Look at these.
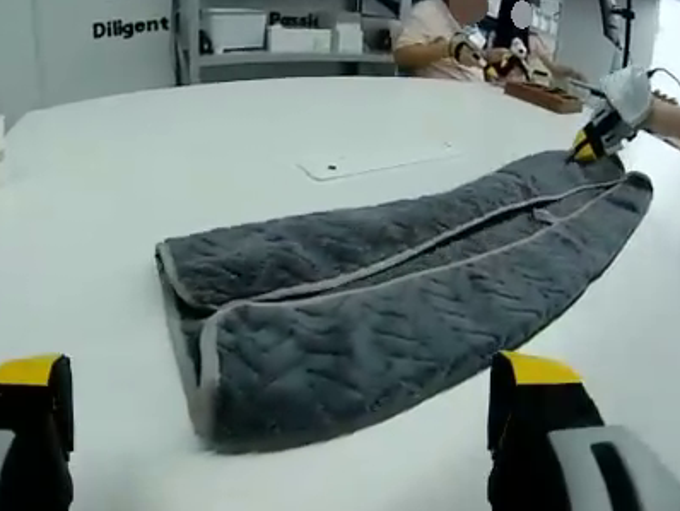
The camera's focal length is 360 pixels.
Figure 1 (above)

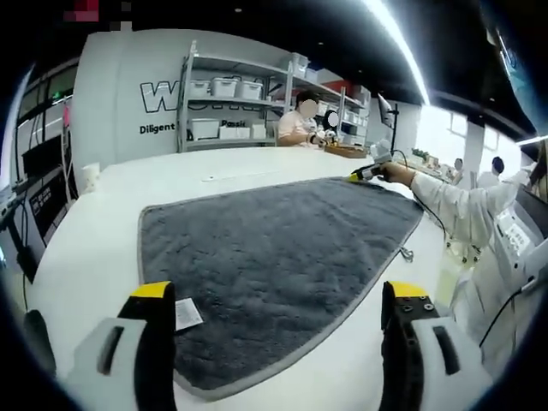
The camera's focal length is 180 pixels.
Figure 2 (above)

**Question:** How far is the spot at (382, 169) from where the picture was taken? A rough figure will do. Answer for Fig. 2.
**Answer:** Approx. 532 mm.

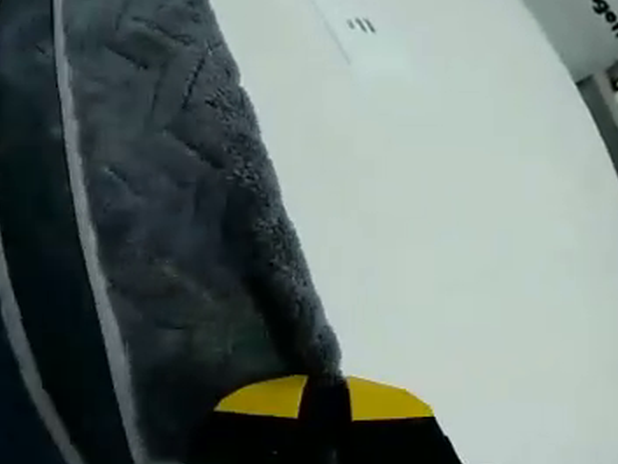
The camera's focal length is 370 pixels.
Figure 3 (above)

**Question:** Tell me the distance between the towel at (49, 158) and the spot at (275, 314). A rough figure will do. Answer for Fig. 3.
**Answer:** Approx. 102 mm.

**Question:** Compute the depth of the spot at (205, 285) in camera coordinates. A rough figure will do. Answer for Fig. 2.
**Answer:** Approx. 169 mm.

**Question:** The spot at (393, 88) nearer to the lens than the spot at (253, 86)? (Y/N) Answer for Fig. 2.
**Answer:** N.

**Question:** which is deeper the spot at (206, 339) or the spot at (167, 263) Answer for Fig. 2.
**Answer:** The spot at (167, 263).

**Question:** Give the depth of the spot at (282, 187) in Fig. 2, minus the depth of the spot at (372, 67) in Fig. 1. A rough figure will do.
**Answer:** -2224 mm.

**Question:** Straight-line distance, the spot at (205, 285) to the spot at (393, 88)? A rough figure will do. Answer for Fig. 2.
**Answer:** Approx. 6178 mm.

